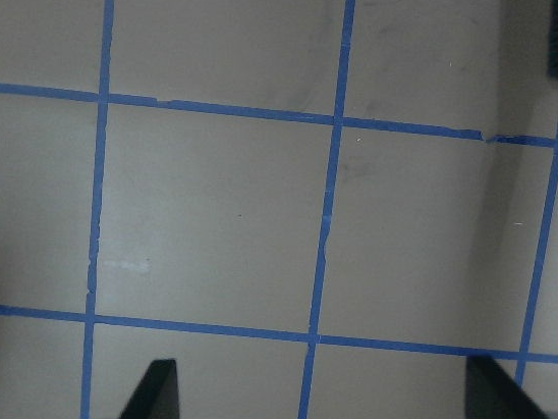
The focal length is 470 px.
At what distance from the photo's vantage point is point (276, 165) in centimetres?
49.8

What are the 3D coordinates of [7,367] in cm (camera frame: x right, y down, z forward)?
(-30.0, 17.4, 53.0)

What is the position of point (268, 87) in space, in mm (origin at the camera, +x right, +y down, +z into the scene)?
(-11, -127, 485)

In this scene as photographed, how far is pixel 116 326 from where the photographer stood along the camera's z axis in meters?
0.523

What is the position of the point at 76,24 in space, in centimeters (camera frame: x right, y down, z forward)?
(-20.5, -18.8, 47.6)

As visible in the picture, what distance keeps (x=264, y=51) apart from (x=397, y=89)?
0.144 meters

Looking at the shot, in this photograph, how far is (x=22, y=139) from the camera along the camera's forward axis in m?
0.493

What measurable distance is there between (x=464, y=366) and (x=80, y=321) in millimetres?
429

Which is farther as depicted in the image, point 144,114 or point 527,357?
point 527,357

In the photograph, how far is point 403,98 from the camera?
0.487m

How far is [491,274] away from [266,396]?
28.4 centimetres

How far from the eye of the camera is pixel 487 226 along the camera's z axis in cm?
50.8

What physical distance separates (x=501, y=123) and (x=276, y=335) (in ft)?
1.093

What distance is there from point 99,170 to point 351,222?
0.897 feet

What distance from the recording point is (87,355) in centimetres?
52.8

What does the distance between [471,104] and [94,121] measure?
1.298 ft

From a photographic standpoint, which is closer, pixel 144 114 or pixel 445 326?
pixel 144 114

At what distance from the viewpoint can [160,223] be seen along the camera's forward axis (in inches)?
19.95

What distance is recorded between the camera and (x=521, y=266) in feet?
1.689

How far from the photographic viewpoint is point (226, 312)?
52.1 cm
